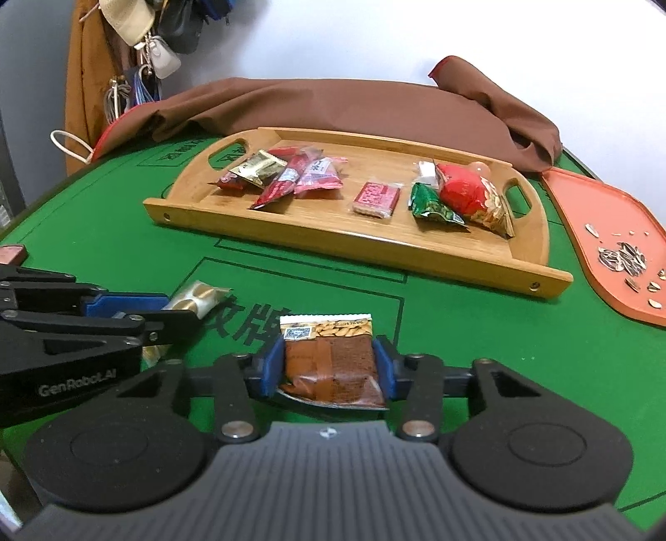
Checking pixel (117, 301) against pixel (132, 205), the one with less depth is pixel (117, 301).
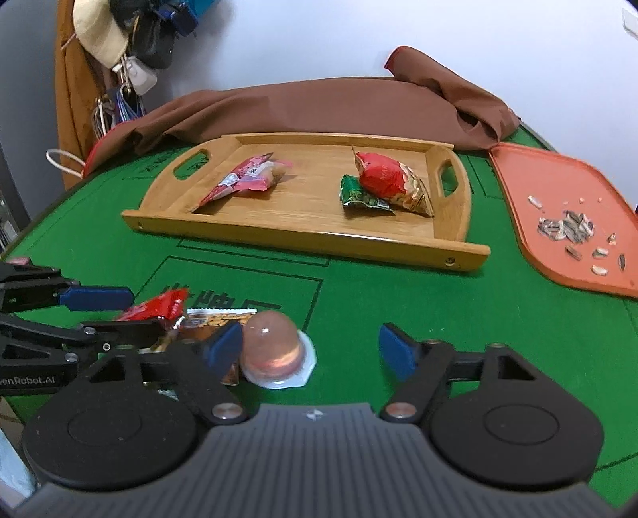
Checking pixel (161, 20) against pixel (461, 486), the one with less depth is pixel (461, 486).
